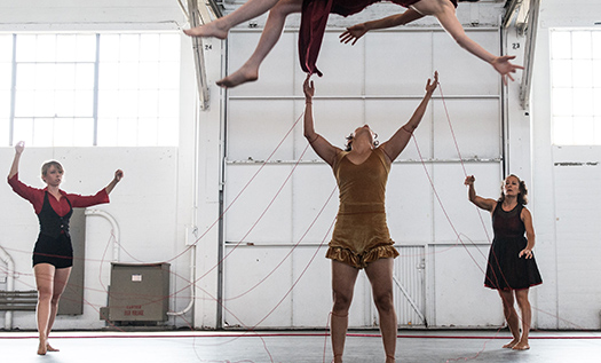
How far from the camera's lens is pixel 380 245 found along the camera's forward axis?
4.79 m

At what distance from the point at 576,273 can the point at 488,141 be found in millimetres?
1926

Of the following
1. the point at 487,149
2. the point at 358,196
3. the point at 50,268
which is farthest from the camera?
the point at 487,149

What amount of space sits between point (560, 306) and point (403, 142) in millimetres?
5633

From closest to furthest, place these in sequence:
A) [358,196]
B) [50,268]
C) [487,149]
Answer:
[358,196] < [50,268] < [487,149]

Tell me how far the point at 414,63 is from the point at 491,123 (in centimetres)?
122

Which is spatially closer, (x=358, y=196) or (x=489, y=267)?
(x=358, y=196)

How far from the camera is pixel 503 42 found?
1003 cm

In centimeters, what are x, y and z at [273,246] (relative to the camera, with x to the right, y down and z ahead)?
(-34, 80, 1011)

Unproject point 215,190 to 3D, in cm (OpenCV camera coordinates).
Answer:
(-105, 11, 1015)

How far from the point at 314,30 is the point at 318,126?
655 centimetres

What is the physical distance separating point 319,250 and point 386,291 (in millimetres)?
5262

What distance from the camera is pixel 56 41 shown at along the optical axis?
10645 mm

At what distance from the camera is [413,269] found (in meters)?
9.94

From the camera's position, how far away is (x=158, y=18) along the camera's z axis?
1044cm

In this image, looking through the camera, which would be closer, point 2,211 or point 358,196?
point 358,196

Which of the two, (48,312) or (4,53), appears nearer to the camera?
(48,312)

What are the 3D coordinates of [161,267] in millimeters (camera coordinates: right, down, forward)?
(-1665, 1030, 9915)

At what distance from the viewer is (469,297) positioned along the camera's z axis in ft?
32.3

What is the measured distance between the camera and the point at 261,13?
3655mm

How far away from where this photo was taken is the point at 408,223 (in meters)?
10.0

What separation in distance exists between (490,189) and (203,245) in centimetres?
363

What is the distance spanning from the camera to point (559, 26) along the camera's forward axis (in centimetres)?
1003
